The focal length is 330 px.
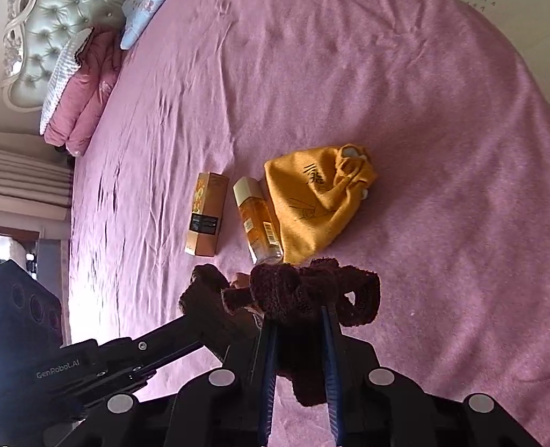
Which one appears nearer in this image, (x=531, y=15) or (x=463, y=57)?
(x=463, y=57)

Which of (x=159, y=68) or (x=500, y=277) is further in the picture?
(x=159, y=68)

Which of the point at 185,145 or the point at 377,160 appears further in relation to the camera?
the point at 185,145

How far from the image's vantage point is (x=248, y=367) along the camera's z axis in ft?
0.28

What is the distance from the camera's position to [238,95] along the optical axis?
0.52 m

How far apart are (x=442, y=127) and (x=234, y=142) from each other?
1.038ft

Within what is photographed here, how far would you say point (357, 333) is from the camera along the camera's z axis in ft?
0.97

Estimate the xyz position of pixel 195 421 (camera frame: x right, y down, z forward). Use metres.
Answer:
(-0.018, 0.043, 0.062)

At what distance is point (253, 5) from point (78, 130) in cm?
147.6

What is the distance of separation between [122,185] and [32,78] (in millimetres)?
1595

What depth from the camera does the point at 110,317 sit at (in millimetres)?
890

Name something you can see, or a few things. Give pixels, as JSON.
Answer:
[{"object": "dark maroon knotted cord", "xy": [310, 285]}]

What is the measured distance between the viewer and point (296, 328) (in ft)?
0.37

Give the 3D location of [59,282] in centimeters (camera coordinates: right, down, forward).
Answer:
(-152.6, 39.8, 193.7)

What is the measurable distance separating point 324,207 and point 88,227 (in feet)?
4.28

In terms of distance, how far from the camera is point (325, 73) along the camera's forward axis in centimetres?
38.1

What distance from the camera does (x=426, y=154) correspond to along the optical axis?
277 mm

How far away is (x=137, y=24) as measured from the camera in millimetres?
1204
